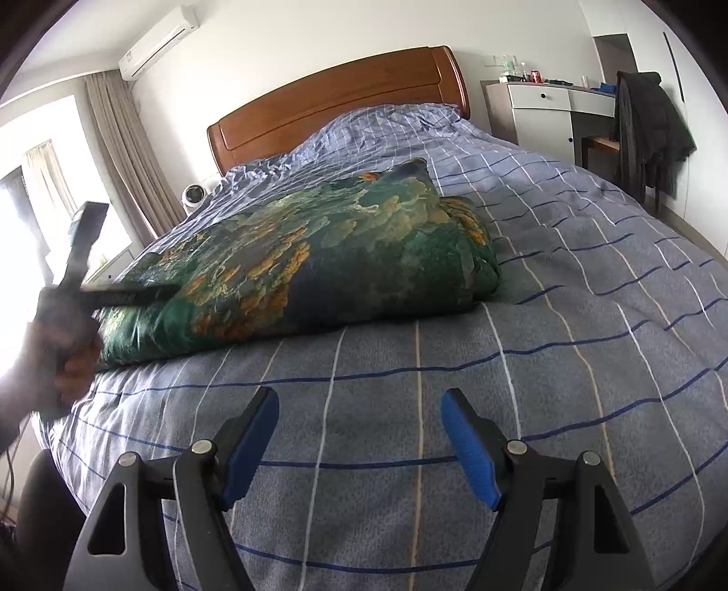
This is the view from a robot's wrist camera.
[request] What's the distance from my viewpoint to the spot at pixel [340, 114]?
Options: 0.80 meters | 1.46 meters | 2.64 meters | 4.80 meters
[reply] 1.46 meters
[request] How far apart are the spot at pixel [222, 160] and the spot at pixel [296, 364] in real space, point to point?
Options: 2.14 meters | 1.14 meters | 4.01 meters | 0.61 meters
[reply] 2.14 meters
[request] Estimate the distance from the camera to the spot at pixel [222, 160].
Options: 0.28 meters | 0.52 meters | 0.93 meters | 1.69 meters
[reply] 1.69 meters
[request] Give the depth of the spot at pixel [464, 325] relative to the camera.
Options: 0.36 meters | 0.17 meters
[reply] 0.17 meters
[request] how far away is the spot at pixel [292, 308] from the camera in this shot
Options: 0.09 meters | 0.13 meters | 0.30 meters | 0.20 meters
[reply] 0.20 meters
